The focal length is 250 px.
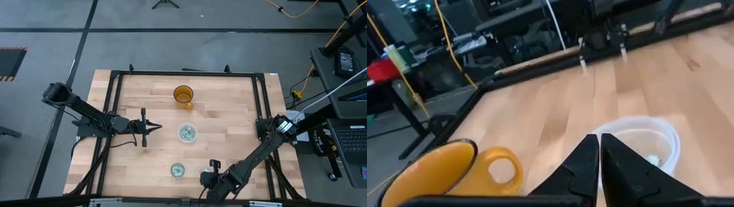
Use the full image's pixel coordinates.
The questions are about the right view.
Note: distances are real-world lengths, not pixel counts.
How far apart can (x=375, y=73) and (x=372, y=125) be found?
8.303ft

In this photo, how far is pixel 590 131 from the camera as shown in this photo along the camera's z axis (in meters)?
0.41

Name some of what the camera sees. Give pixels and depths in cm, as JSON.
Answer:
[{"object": "whitish bin", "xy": [639, 136], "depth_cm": 30.3}]

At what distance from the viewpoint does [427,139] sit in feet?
9.91

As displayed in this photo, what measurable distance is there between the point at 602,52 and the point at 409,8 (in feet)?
12.22

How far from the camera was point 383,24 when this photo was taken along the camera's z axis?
3.69 m

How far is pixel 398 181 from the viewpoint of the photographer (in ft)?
1.02

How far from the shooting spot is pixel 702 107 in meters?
0.35

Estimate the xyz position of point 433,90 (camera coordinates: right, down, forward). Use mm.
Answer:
(-1605, -179, 3677)

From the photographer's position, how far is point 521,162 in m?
0.41

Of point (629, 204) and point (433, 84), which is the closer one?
point (629, 204)

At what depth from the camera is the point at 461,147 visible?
33.3cm

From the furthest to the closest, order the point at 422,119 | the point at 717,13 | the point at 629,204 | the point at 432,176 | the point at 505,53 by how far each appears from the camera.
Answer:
the point at 422,119, the point at 505,53, the point at 717,13, the point at 432,176, the point at 629,204

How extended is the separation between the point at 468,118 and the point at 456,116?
1.10 inches

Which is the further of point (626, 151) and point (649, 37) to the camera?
point (649, 37)

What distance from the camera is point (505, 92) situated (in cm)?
71.5

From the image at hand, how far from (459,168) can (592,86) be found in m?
0.32

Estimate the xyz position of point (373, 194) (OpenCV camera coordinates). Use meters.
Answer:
(-1.552, 0.806, 2.380)
